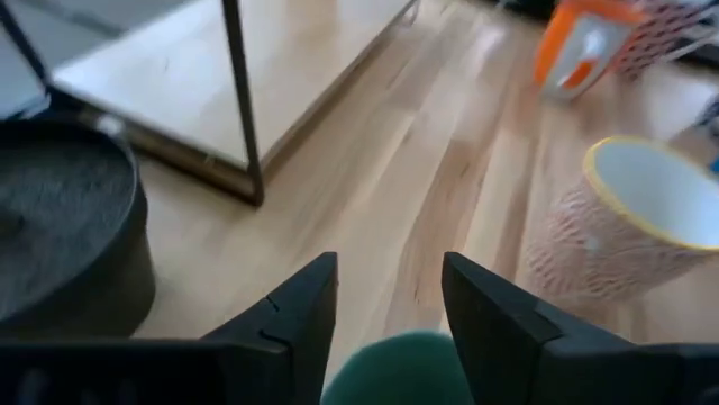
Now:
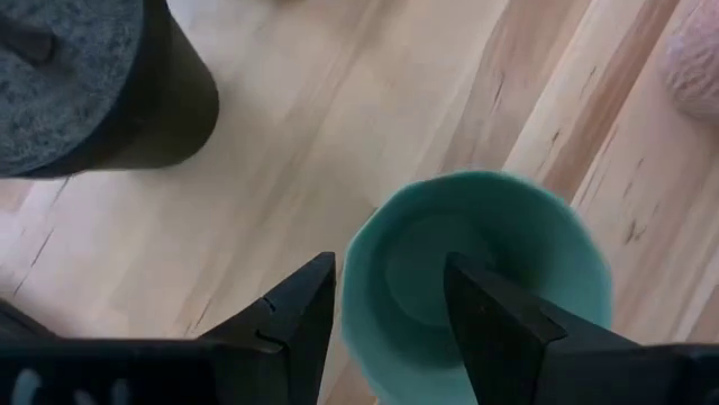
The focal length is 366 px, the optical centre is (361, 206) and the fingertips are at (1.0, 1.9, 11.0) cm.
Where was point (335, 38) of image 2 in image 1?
[276, 250]
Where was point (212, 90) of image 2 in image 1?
[150, 287]
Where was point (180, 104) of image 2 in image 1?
[121, 292]
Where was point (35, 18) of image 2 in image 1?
[12, 202]
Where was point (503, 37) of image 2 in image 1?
[413, 253]
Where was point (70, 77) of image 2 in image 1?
[24, 251]
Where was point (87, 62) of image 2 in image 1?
[50, 241]
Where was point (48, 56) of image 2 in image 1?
[9, 234]
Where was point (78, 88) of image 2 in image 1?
[29, 260]
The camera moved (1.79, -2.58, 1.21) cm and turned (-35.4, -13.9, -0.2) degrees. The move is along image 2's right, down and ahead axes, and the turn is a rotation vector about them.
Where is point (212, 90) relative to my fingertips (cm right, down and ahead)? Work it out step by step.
In image 1: (150, 287)
Lens distortion: small
Without the rotation = (150, 287) rotated by (35.4, 13.9, 0.2) degrees = (249, 53)
Shift in x = 249 - 212 = 37 px
Pixels from centre = 249 - 361 = -112 px
Depth = (focal length × move right - pixels from centre × move ahead) / shift = (366 × 1.79 - (-112) × 1.21) / 37 = (655.14 - (-135.52)) / 37 = 790.66 / 37 = 21.4 cm
Right of the camera = (x - centre x) × depth / focal length = (212 - 361) × 21.4 / 366 = -8.7 cm
Down from the camera = (y - centre y) × depth / focal length = (90 - 206) × 21.4 / 366 = -6.8 cm
Offset = (right, down, depth) - fingertips = (-8.7, -6.8, 21.4) - (1.0, 1.9, 11.0) = (-9.7, -8.7, 10.4) cm
Between the fingers? no
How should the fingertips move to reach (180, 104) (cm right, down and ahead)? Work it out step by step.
In image 1: (121, 292)
Lens distortion: small
Without the rotation = (121, 292) rotated by (35.4, 13.9, 0.2) degrees = (226, 59)
Shift in x = 226 - 180 = 46 px
Pixels from centre = 226 - 361 = -135 px
Depth = (focal length × move right - pixels from centre × move ahead) / shift = (366 × 1.79 - (-135) × 1.21) / 46 = (655.14 - (-163.35)) / 46 = 818.49 / 46 = 17.8 cm
Right of the camera = (x - centre x) × depth / focal length = (180 - 361) × 17.8 / 366 = -8.8 cm
Down from the camera = (y - centre y) × depth / focal length = (104 - 206) × 17.8 / 366 = -5.0 cm
Offset = (right, down, depth) - fingertips = (-8.8, -5.0, 17.8) - (1.0, 1.9, 11.0) = (-9.8, -6.9, 6.8) cm
Between the fingers? no
